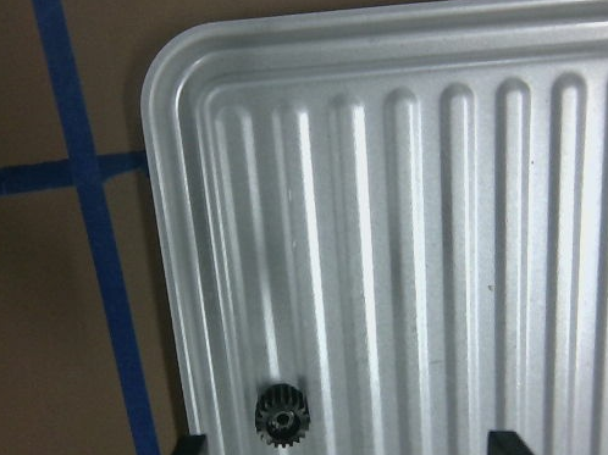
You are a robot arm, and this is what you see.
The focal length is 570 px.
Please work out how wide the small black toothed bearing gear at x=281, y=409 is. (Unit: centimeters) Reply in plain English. To fit around the small black toothed bearing gear at x=281, y=409, the fingers should spread 2.1 cm.
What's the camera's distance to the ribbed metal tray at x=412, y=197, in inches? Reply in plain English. The ribbed metal tray at x=412, y=197 appears at a camera distance of 8.4 in.
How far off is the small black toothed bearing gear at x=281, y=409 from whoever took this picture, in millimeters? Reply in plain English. The z-distance from the camera to the small black toothed bearing gear at x=281, y=409 is 221 mm.
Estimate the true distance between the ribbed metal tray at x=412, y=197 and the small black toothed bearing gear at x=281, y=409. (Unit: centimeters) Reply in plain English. The ribbed metal tray at x=412, y=197 and the small black toothed bearing gear at x=281, y=409 sit about 9.6 cm from each other.
